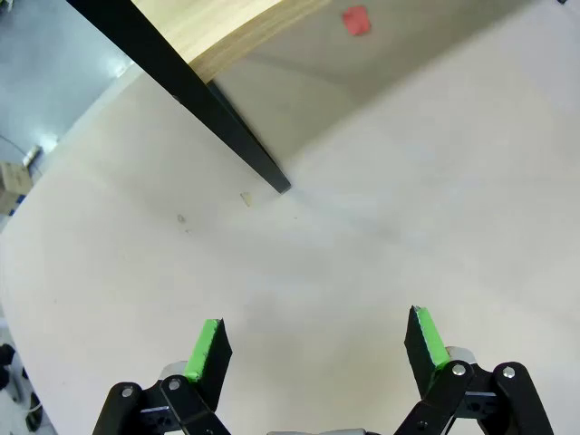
Question: Which is at less depth: the spot at (484, 338) or the spot at (378, 83)? Reply in plain English.
Answer: The spot at (484, 338) is closer to the camera.

Question: How far away does the spot at (326, 81) sit from the point where this was shot (centimetres)? Reply in plain English.
Answer: The depth is 26.2 centimeters.

Question: Can you tell how far the spot at (264, 102) is from the camera (centimetres)? Reply in plain English.
Answer: Roughly 27.0 centimeters from the viewpoint.

Question: The spot at (59, 165) and the spot at (356, 313): which is further from the camera? Reply in plain English.
Answer: The spot at (59, 165), by depth.

Question: The spot at (311, 359) is how far from the camera (centimetres)? Reply in plain English.
Answer: Looks like 23.5 centimeters.

